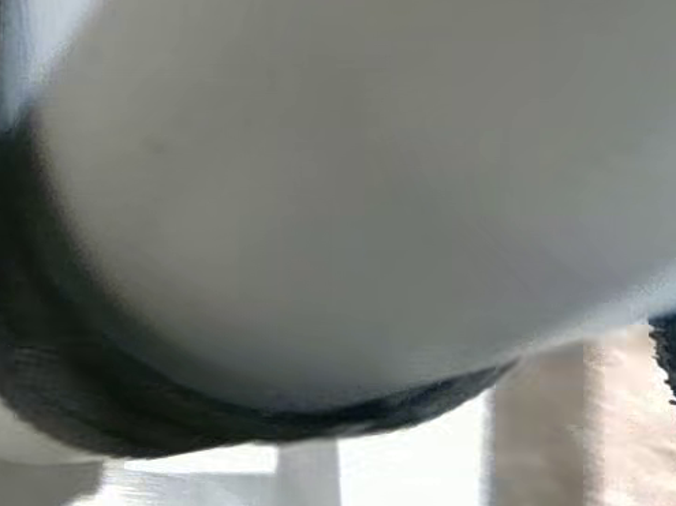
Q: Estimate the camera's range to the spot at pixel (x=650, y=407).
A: 28.9 cm
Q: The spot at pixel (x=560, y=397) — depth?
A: 29.1 cm
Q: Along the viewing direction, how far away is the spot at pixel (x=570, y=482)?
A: 28.4 cm
